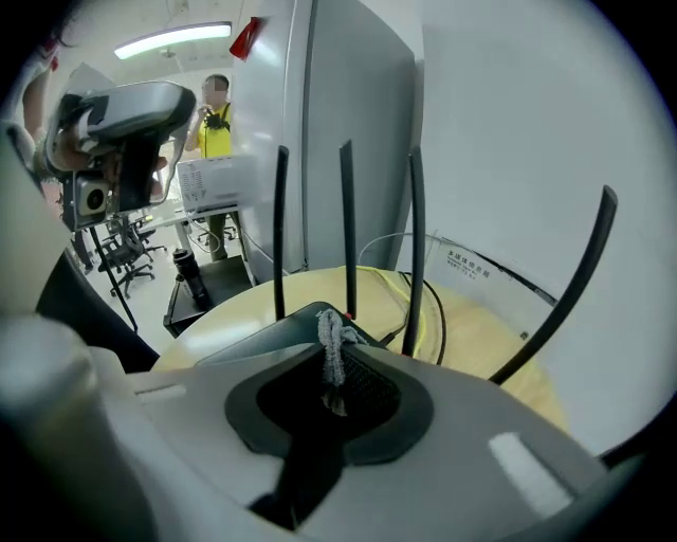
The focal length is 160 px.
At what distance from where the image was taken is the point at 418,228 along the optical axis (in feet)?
0.346

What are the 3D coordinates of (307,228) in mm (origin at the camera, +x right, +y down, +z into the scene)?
(-71, -90, 353)

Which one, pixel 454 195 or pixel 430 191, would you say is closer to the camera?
pixel 454 195

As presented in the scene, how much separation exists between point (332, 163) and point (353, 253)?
273 millimetres

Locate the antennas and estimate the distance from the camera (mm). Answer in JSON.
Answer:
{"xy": [346, 229], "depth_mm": 148}

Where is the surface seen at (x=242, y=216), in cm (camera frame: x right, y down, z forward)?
(-38.4, -20.5, 56.8)

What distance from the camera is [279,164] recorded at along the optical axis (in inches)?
4.53

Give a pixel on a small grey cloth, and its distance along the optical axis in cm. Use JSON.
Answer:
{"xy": [332, 348], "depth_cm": 10.0}

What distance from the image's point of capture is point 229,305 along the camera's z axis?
22.6 centimetres

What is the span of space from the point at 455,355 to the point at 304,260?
351 millimetres

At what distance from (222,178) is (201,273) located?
0.451 meters

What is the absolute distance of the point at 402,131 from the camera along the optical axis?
43.2 centimetres

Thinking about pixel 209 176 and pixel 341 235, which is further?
pixel 209 176

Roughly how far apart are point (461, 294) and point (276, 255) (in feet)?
1.213

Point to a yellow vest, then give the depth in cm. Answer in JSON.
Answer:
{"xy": [215, 142], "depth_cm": 68.8}

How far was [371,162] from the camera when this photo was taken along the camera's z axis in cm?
40.7

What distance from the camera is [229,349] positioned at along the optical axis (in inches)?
4.92

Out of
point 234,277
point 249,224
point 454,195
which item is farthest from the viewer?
point 234,277

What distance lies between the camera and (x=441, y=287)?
294mm

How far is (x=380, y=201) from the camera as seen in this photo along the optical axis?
519 millimetres
